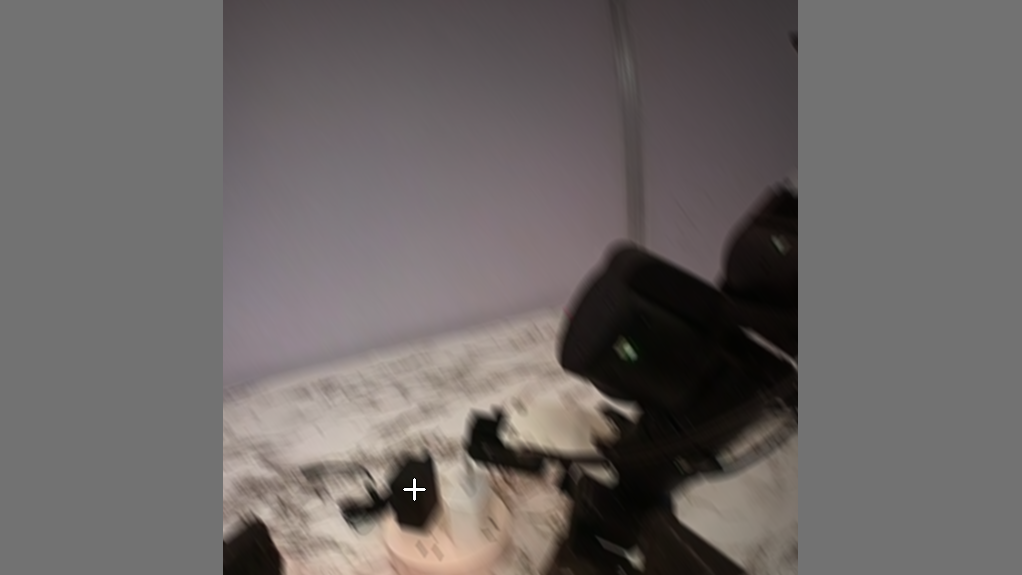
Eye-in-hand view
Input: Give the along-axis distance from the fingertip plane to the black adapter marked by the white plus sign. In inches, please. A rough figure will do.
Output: Roughly 6 inches
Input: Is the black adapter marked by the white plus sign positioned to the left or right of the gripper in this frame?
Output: Left
